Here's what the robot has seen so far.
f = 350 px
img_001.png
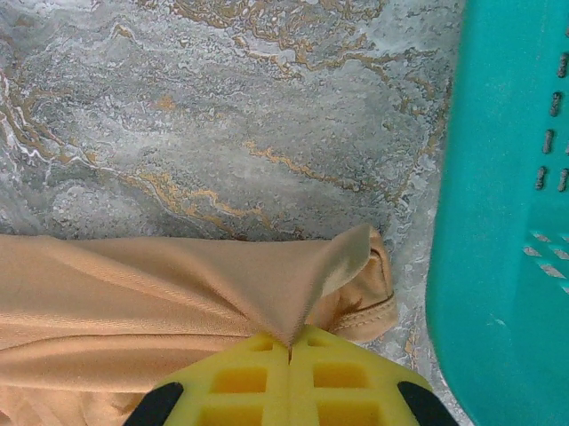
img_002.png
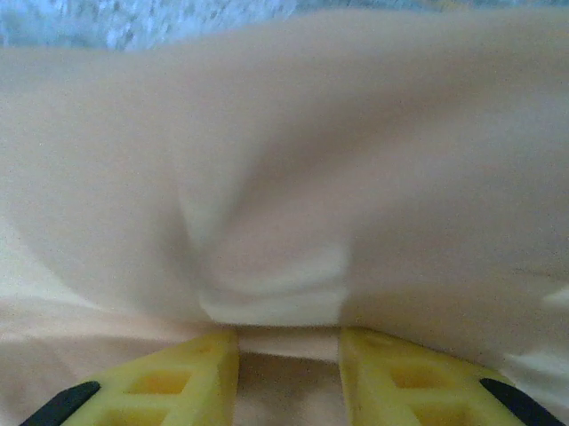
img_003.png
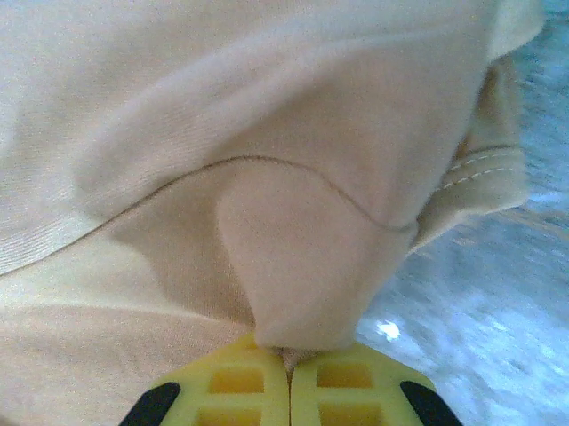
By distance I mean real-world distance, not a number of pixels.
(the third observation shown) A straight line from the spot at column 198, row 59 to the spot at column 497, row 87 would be 3.0 inches long.
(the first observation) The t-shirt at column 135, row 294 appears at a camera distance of 5.6 inches.
